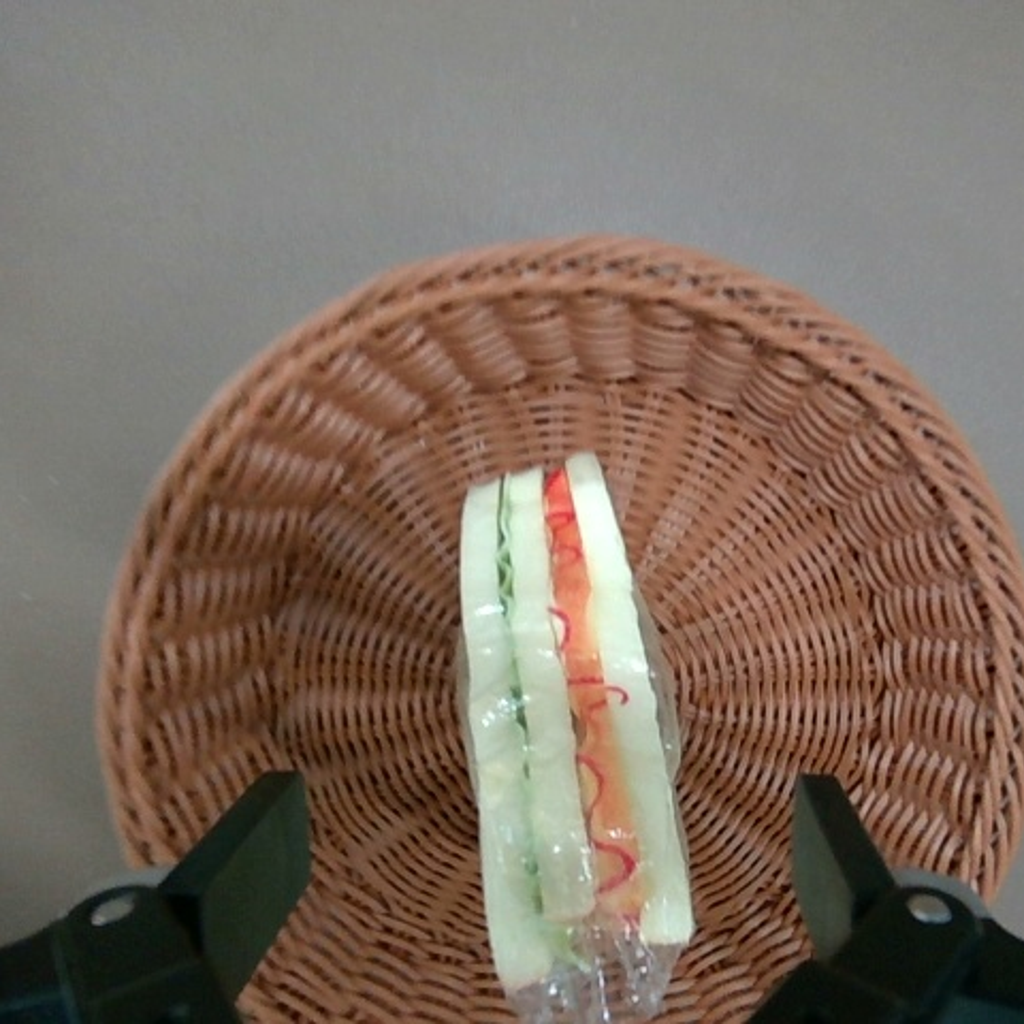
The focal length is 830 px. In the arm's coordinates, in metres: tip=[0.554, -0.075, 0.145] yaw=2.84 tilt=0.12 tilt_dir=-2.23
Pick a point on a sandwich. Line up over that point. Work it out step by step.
Sandwich: pixel (570, 705)
Where the gripper would land: (561, 723)
Offset right in the picture ≈ 0.003 m
Offset up in the picture ≈ 0.004 m
Picture right, in the arm's axes = (cos(yaw), sin(yaw)) = (cos(2.84), sin(2.84)) = (-0.955, 0.297)
Picture up, in the arm's axes = (-sin(yaw), cos(yaw)) = (-0.297, -0.955)
Move = offset right × picture right + offset up × picture up = 0.003 × (-0.955, 0.297) + 0.004 × (-0.297, -0.955) = (-0.004, -0.003) m
New position = tip + move = (0.554, -0.075) + (-0.004, -0.003) = (0.550, -0.078) m
Distance to move = √((-0.004)² + (-0.003)²) = 0.005 m
Already lined up (within 0.02 m)? 0.005 < 0.02, so yes
